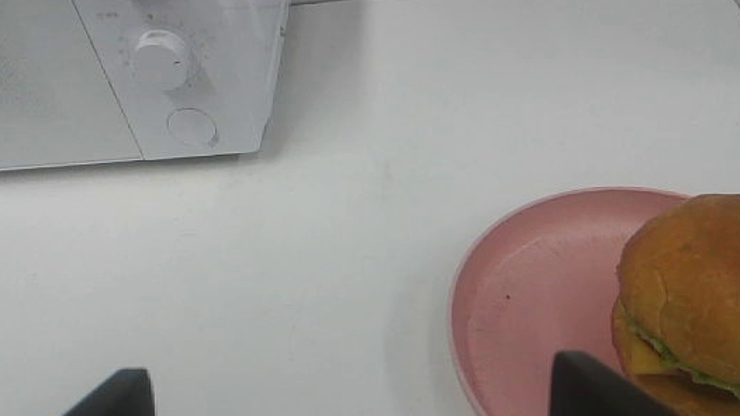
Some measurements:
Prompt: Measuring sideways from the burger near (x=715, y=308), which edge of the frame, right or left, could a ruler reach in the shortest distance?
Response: right

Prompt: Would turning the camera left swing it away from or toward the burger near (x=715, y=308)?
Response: away from

